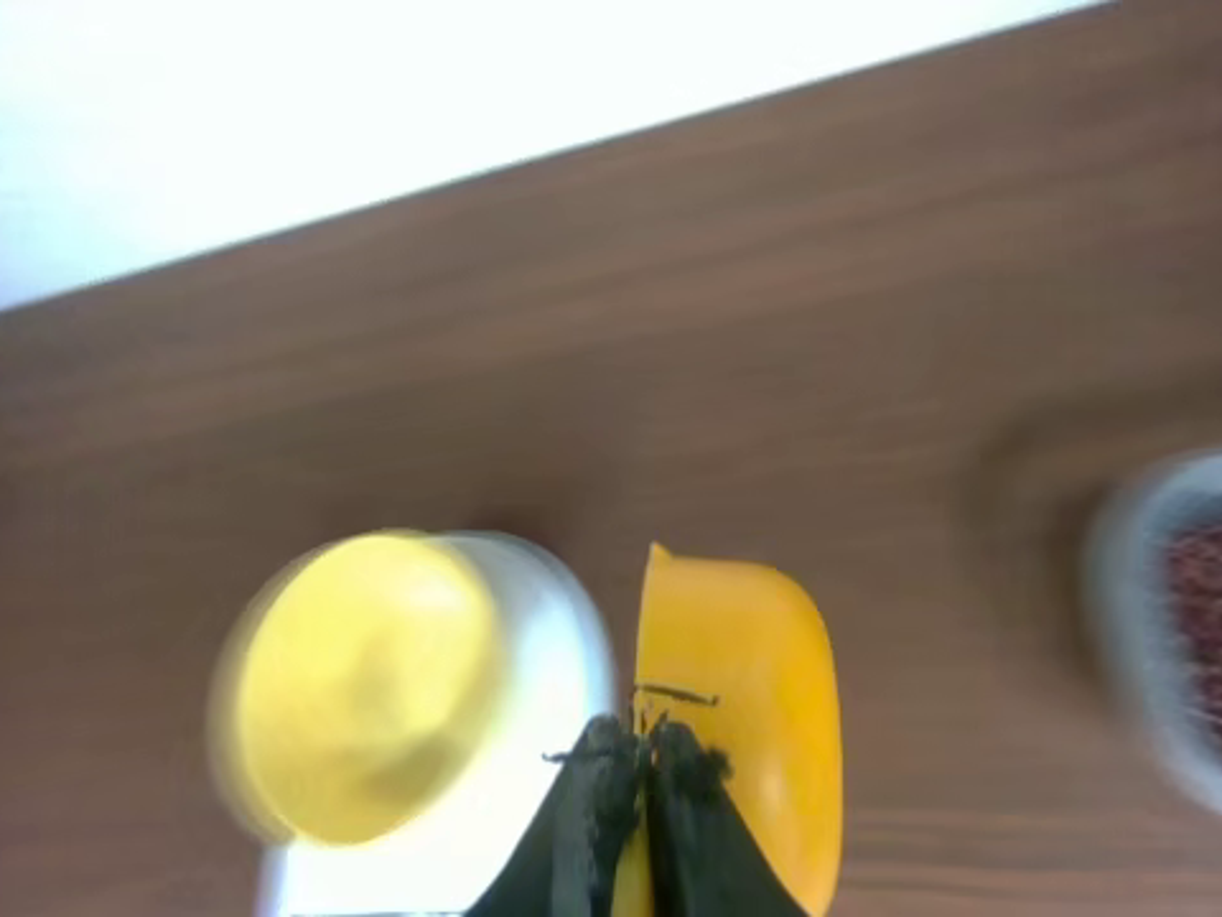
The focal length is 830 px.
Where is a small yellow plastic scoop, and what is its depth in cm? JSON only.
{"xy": [357, 689], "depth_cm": 36.4}
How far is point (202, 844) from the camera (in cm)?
40.5
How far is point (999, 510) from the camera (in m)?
0.35
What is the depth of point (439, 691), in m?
0.35
